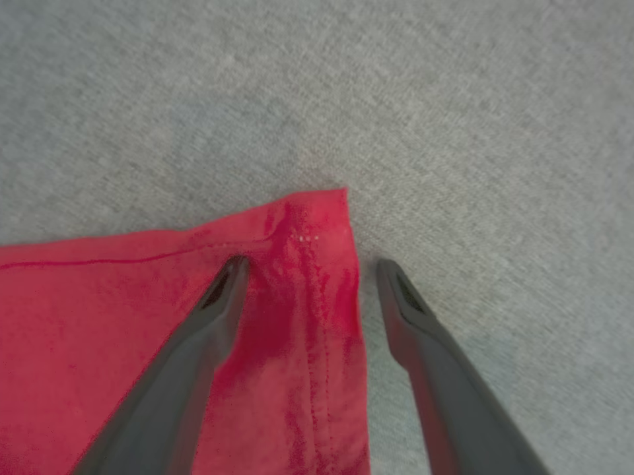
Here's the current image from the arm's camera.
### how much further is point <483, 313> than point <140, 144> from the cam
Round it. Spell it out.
two centimetres

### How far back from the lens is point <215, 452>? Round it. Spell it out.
eleven centimetres

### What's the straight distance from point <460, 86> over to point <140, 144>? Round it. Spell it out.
ten centimetres

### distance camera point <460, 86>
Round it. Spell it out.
ten centimetres

